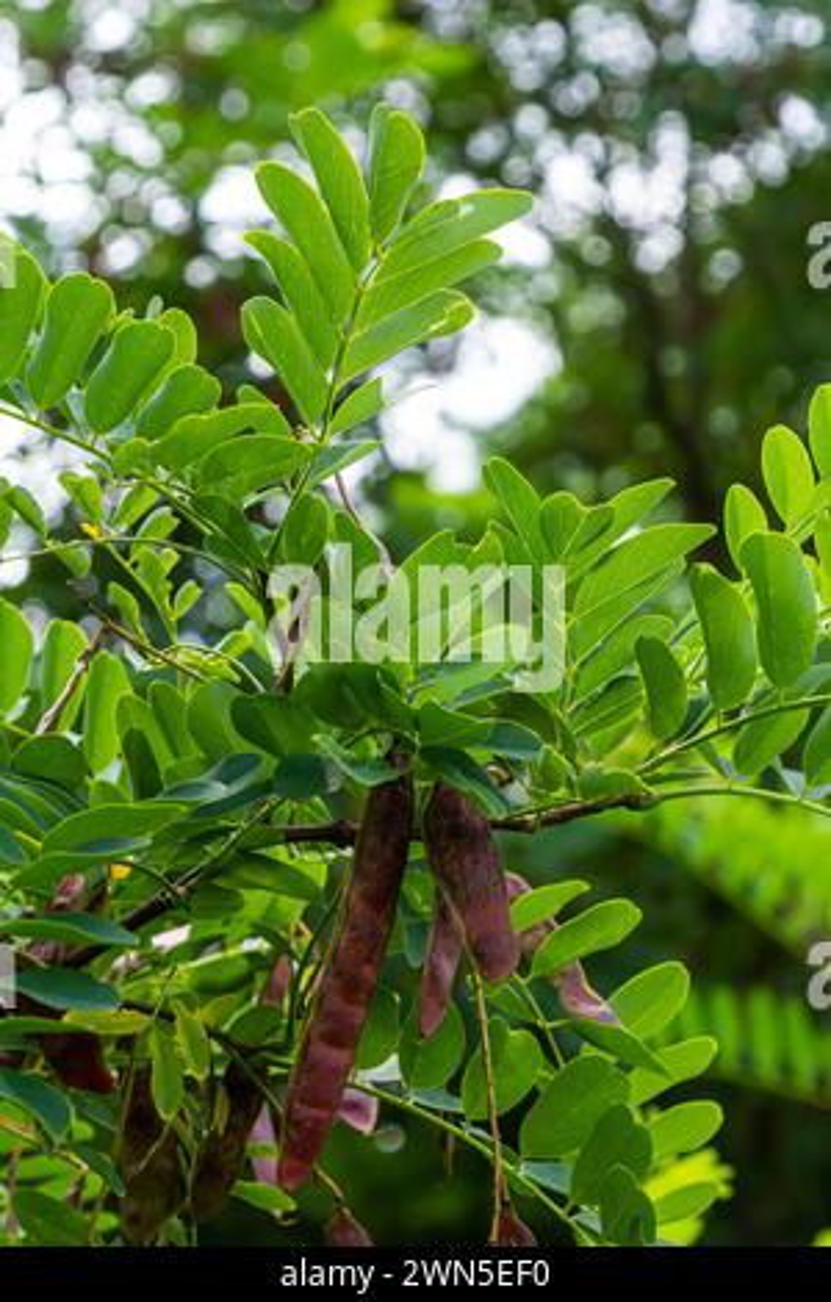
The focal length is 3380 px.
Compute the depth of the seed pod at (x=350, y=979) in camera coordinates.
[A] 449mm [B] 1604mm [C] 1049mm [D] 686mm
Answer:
D
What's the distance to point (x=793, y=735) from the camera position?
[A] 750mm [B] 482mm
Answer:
A
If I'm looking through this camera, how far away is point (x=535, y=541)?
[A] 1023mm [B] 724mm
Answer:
B
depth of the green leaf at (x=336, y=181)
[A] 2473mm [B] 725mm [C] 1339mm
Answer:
B
